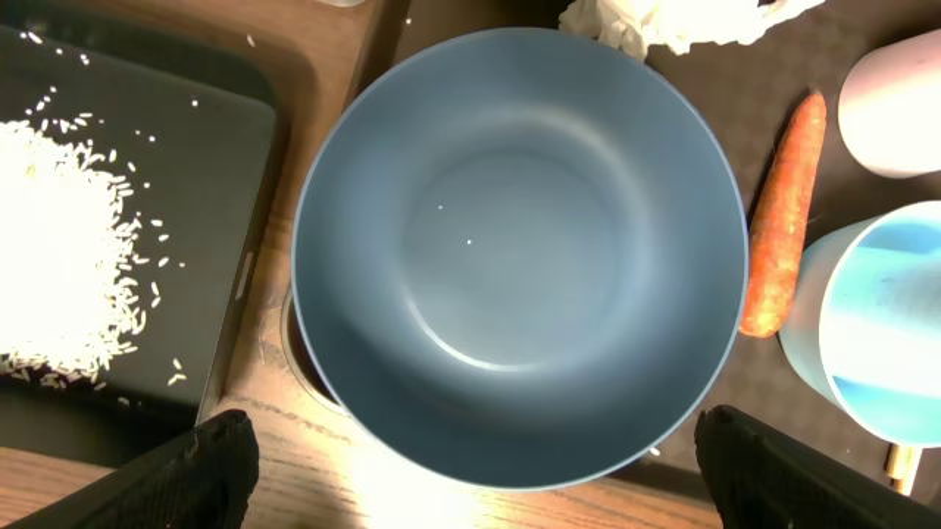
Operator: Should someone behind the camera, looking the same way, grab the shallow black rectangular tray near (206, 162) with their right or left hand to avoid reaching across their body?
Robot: left
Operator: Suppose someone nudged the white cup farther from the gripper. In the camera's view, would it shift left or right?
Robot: right
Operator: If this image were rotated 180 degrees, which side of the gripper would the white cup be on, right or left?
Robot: left
